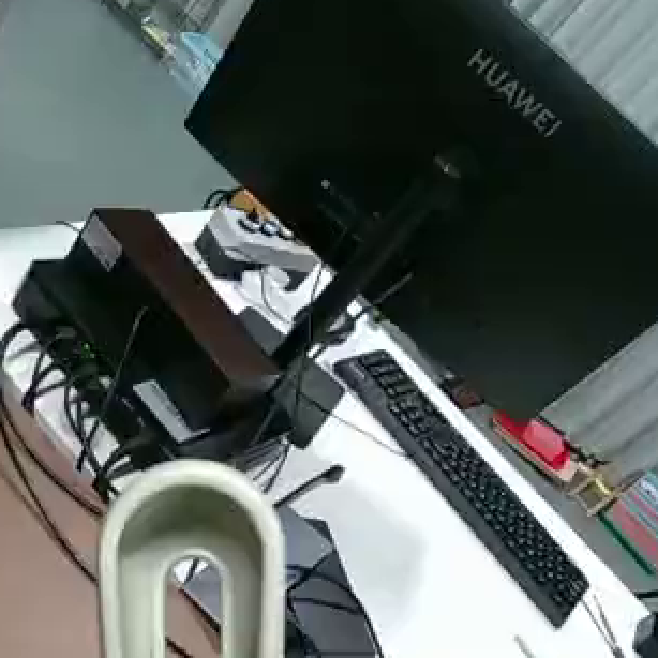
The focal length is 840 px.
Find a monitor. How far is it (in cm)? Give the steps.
Position in the image: (376, 63)
Edges: (255, 5), (620, 346)
Size in the image = √((620 - 255)² + (346 - 5)²) = 500 px
Physical size ≈ 51.8 cm
Distance = focal length · physical size / size in the image = 840 · 51.8 / 500 = 87.0 cm
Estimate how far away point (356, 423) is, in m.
1.066
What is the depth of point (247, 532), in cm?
13.4
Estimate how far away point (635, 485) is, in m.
3.035
